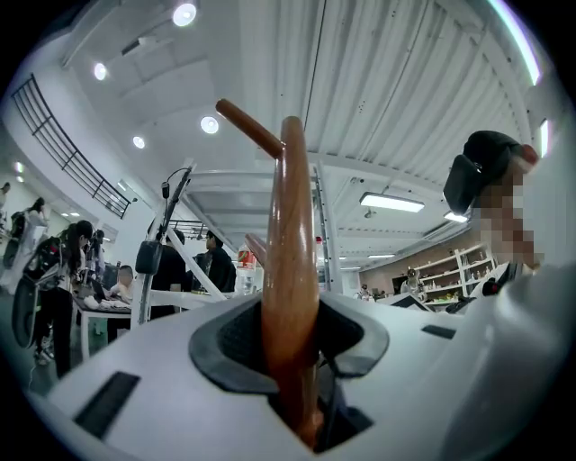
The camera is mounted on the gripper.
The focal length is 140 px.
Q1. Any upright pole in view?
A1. yep

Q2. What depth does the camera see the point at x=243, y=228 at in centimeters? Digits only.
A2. 85.8

